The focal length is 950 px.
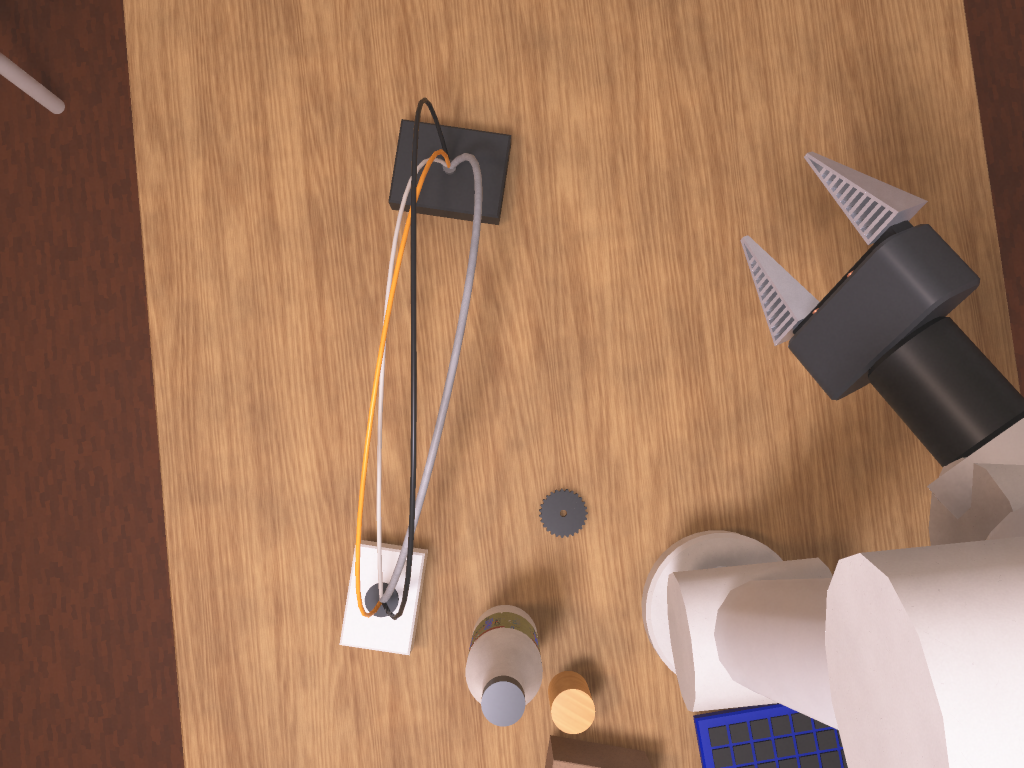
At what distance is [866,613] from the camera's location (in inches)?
13.06

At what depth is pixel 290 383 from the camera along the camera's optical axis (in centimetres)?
89.3

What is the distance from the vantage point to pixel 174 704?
1.663 metres

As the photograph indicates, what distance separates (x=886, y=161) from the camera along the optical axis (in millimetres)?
909

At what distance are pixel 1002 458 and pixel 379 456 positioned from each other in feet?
1.456

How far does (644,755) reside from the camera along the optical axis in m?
0.855

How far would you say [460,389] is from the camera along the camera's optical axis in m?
0.893

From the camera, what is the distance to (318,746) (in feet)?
2.851

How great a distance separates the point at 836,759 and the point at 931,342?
0.498 metres

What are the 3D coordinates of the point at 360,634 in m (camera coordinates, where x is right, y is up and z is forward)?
(-0.133, -0.220, 0.840)

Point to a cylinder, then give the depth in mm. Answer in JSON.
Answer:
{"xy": [571, 702], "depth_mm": 806}

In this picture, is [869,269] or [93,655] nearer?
[869,269]

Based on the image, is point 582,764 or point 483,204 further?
point 483,204

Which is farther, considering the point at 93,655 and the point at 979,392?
the point at 93,655

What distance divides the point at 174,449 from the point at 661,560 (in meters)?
0.461

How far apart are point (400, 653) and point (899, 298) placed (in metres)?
0.532

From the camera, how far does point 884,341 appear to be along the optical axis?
52.3 cm

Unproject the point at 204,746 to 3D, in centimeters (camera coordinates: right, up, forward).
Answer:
(-28.0, -33.0, 86.9)
